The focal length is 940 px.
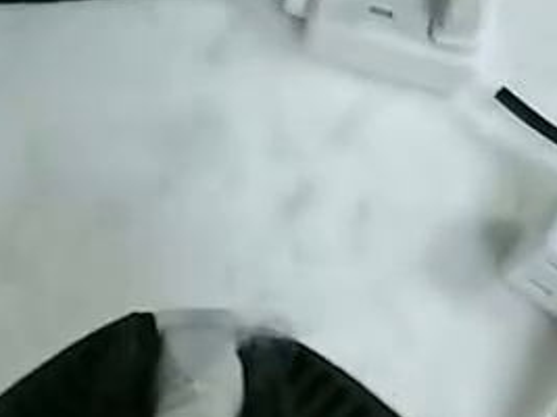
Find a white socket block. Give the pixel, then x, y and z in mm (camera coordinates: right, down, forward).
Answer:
[378, 3], at (27, -55, 256)

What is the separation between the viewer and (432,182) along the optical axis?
252 millimetres

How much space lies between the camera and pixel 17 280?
227 mm

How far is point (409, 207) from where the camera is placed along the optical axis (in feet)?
0.814

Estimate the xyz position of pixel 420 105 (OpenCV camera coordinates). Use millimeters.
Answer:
(39, -28, 261)

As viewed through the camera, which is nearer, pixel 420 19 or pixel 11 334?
pixel 11 334

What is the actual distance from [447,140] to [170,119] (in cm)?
7.5

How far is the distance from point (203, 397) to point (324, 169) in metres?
0.134

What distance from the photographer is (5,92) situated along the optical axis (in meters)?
0.246

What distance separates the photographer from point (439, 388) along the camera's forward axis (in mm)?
229

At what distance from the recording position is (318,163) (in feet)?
0.820

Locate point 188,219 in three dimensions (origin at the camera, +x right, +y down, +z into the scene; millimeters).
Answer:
(-23, 3, 239)

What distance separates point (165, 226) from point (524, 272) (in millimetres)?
89

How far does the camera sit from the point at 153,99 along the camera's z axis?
251 millimetres

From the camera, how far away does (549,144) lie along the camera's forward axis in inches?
10.26

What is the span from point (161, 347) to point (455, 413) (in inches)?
4.62

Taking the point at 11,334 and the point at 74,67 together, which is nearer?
the point at 11,334

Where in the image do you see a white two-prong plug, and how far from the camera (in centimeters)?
[192,401], 12.1 centimeters
